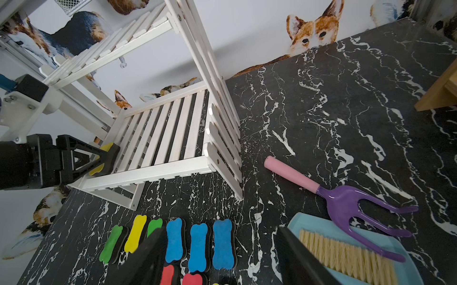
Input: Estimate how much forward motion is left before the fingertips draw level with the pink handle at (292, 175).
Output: 0.179 m.
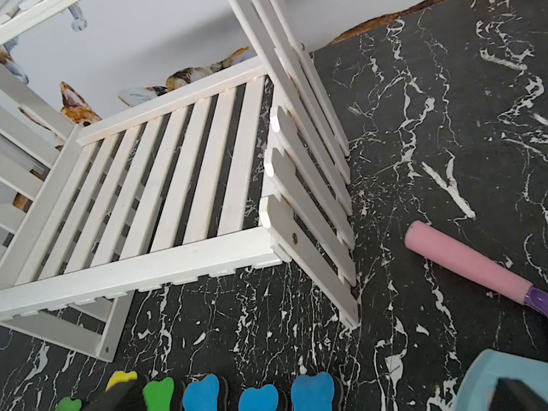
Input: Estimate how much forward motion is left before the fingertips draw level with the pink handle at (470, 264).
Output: 0.179 m.
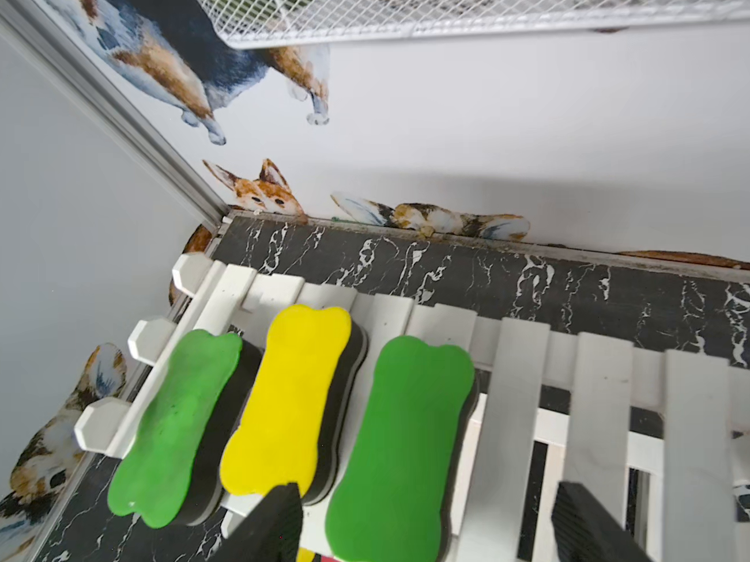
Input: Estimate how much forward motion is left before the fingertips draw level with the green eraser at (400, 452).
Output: 0.031 m.
